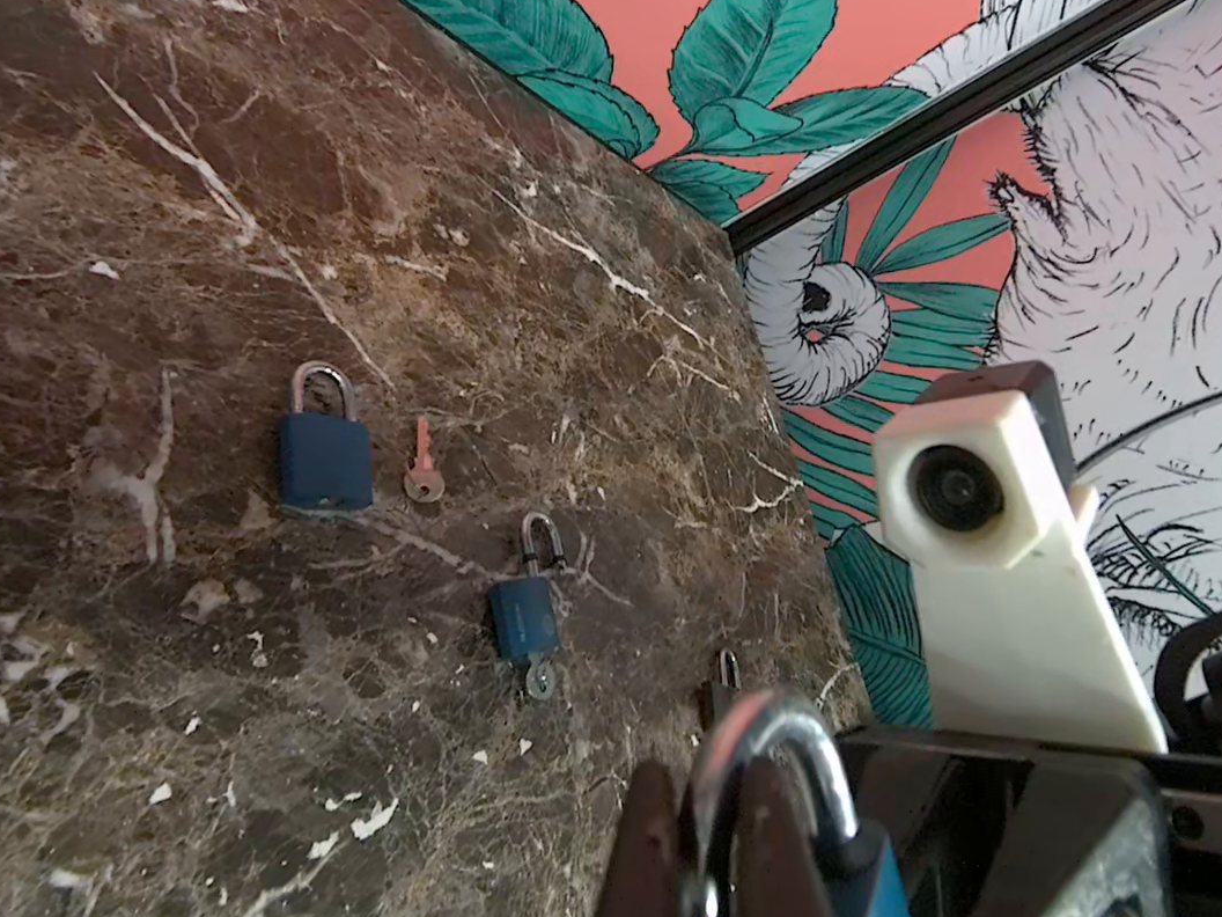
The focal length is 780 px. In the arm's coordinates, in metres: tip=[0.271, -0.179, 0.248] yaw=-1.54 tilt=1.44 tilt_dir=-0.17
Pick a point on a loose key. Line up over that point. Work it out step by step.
Loose key: at (419, 467)
Where the gripper would land: below the picture
Error right in the picture ≈ 0.074 m
Error up in the picture ≈ 0.227 m
Picture right, in the arm's axes = (cos(yaw), sin(yaw)) = (cos(-1.54), sin(-1.54)) = (0.031, -1.000)
Picture up, in the arm's axes = (-sin(yaw), cos(yaw)) = (1.000, 0.031)
Move = error right × picture right + error up × picture up = 0.074 × (0.031, -1.000) + 0.227 × (1.000, 0.031) = (0.229, -0.067) m
Goal = tip + move = (0.271, -0.179) + (0.229, -0.067) = (0.500, -0.246) m
Length of the move = √(0.229² + (-0.067)²) = 0.239 m
Lined up before the move (within 0.02 m)? 0.239 ≥ 0.02, so no
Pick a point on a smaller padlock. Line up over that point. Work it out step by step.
Smaller padlock: at (525, 621)
Where the gripper would land: below the picture
Error right in the picture ≈ 0.151 m
Error up in the picture ≈ 0.182 m
Picture right, in the arm's axes = (cos(yaw), sin(yaw)) = (cos(-1.54), sin(-1.54)) = (0.031, -1.000)
Picture up, in the arm's axes = (-sin(yaw), cos(yaw)) = (1.000, 0.031)
Move = error right × picture right + error up × picture up = 0.151 × (0.031, -1.000) + 0.182 × (1.000, 0.031) = (0.187, -0.145) m
Goal = tip + move = (0.271, -0.179) + (0.187, -0.145) = (0.458, -0.324) m
Length of the move = √(0.187² + (-0.145)²) = 0.237 m
Lined up before the move (within 0.02 m)? 0.237 ≥ 0.02, so no
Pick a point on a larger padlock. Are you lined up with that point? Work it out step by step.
Larger padlock: at (323, 453)
Where the gripper would land: below the picture
Error right in the picture ≈ 0.025 m
Error up in the picture ≈ 0.192 m
Picture right, in the arm's axes = (cos(yaw), sin(yaw)) = (cos(-1.54), sin(-1.54)) = (0.031, -1.000)
Picture up, in the arm's axes = (-sin(yaw), cos(yaw)) = (1.000, 0.031)
Move = error right × picture right + error up × picture up = 0.025 × (0.031, -1.000) + 0.192 × (1.000, 0.031) = (0.193, -0.019) m
Goal = tip + move = (0.271, -0.179) + (0.193, -0.019) = (0.464, -0.198) m
Length of the move = √(0.193² + (-0.019)²) = 0.194 m
Lined up (within 0.02 m)? 0.194 ≥ 0.02, so no
